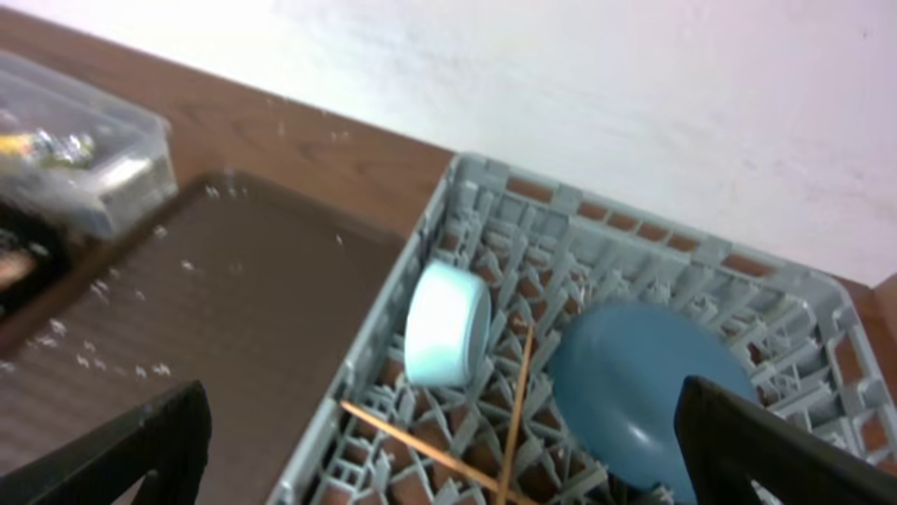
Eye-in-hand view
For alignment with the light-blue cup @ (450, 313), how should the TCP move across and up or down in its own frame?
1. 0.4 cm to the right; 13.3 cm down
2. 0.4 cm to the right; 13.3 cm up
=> 1. 0.4 cm to the right; 13.3 cm down
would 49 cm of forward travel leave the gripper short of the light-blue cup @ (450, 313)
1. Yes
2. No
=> 2. No
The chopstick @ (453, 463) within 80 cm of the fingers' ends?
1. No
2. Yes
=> 2. Yes
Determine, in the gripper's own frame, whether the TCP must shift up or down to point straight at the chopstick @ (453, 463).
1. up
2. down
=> 2. down
